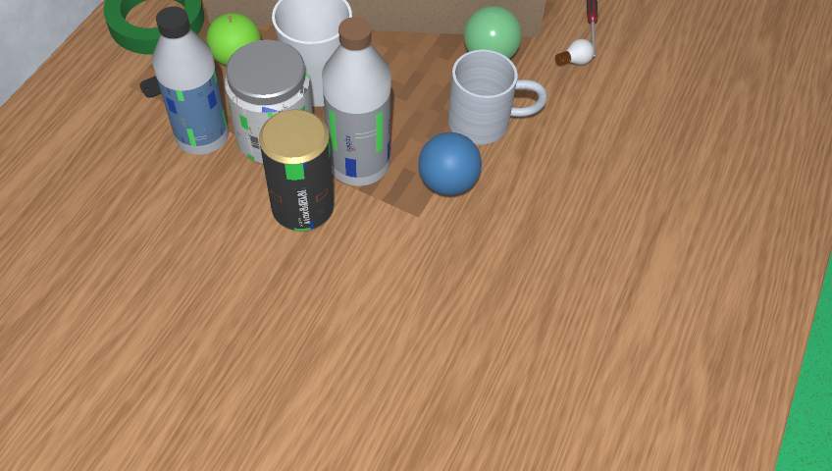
How far is the spot at (476, 438) located from the ball at pixel (449, 164) (inches)? No need to be exact. Just the number.
Answer: 11
How far is the spot at (623, 361) located from the bottle at pixel (357, 106) (inches)? No need to be exact. Just the number.
Answer: 14
How far is the screwdriver at pixel (592, 19) located from the spot at (577, 55) (inches)? No need to be exact. Just the number.
Answer: 3
